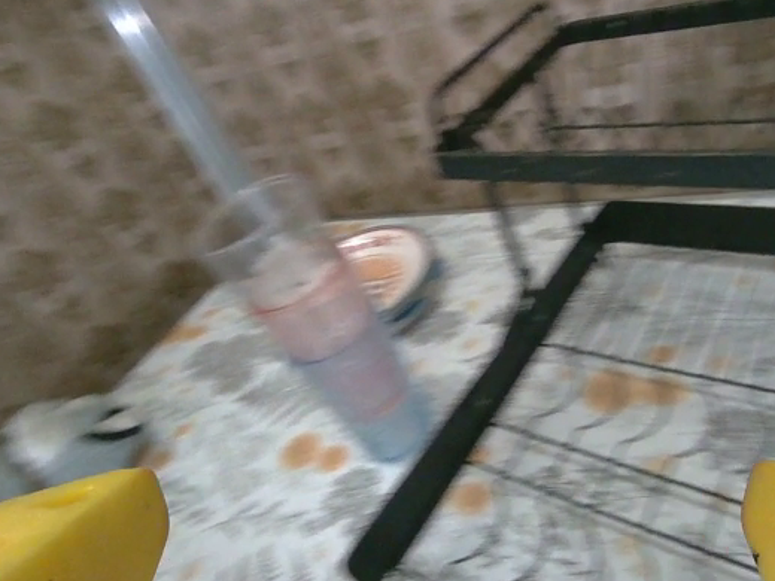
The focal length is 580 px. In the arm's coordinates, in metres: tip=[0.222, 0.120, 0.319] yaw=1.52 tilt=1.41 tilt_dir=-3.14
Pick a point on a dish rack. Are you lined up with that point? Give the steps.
Dish rack: at (699, 340)
Going straight down, the gripper lands: below the picture
Offset right in the picture ≈ 0.116 m
Offset up in the picture ≈ 0.309 m
Picture right, in the arm's axes = (cos(yaw), sin(yaw)) = (cos(1.52), sin(1.52)) = (0.051, 0.999)
Picture up, in the arm's axes = (-sin(yaw), cos(yaw)) = (-0.999, 0.051)
Move = offset right · picture right + offset up · picture up = 0.116 · (0.051, 0.999) + 0.309 · (-0.999, 0.051) = (-0.303, 0.132) m
New position = tip + move = (0.222, 0.120) + (-0.303, 0.132) = (-0.081, 0.252) m
Length of the move = √((-0.303)² + 0.132²) = 0.331 m
Lined up (within 0.02 m)? 0.331 ≥ 0.02, so no
